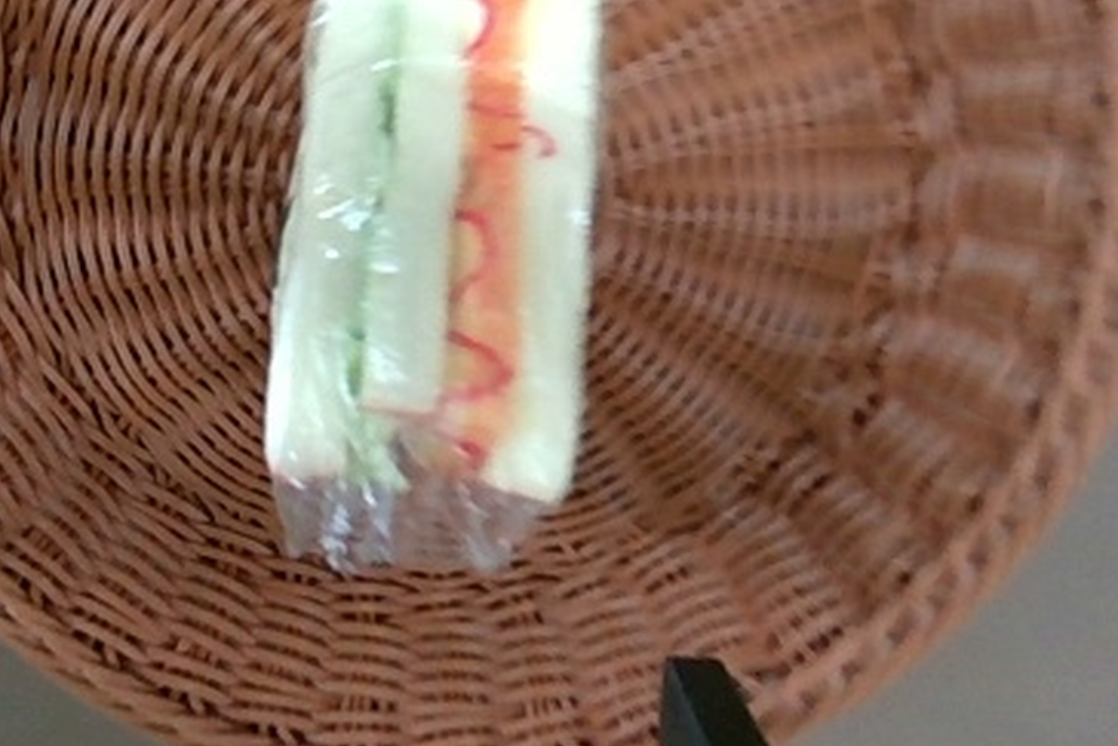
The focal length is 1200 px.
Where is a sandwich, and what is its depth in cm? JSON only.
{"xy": [443, 188], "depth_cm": 19.8}
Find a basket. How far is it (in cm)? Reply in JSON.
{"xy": [32, 158], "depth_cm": 29.2}
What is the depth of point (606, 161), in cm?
28.1
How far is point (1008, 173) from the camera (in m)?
0.260
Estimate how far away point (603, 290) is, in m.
0.296
